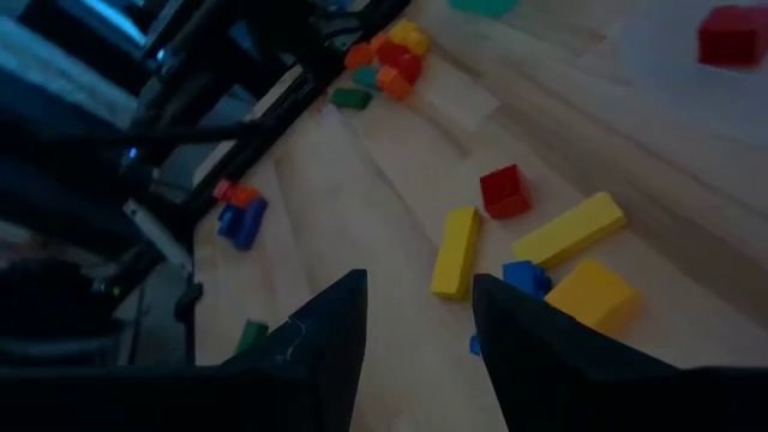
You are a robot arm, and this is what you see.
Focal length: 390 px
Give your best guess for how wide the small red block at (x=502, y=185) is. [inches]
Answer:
1.2
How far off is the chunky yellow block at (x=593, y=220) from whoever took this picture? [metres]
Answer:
0.256
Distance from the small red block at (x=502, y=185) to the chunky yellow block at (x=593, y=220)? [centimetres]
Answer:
7.1
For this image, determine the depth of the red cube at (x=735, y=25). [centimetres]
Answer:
24.0
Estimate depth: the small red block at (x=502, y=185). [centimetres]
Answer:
30.2
